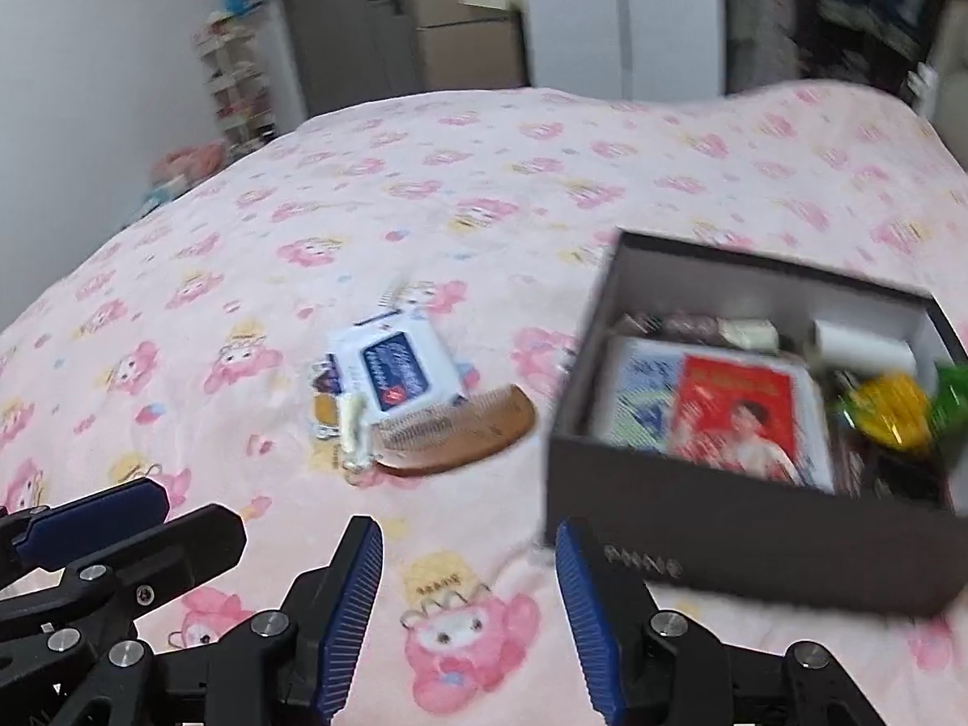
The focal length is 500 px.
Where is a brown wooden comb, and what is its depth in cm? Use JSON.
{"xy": [435, 439], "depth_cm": 36.0}
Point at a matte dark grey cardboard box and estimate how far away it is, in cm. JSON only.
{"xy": [683, 523], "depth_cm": 23.1}
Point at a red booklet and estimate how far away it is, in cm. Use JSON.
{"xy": [732, 420], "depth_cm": 30.3}
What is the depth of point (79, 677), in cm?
5.6
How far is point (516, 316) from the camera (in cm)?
46.2
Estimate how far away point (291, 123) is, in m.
2.539
